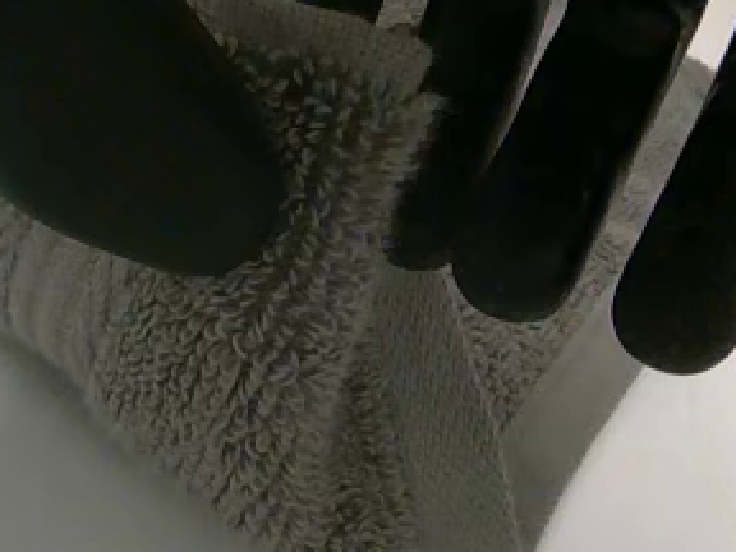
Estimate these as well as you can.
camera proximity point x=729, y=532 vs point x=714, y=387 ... point x=729, y=532
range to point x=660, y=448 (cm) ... 22.4
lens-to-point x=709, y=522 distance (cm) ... 21.5
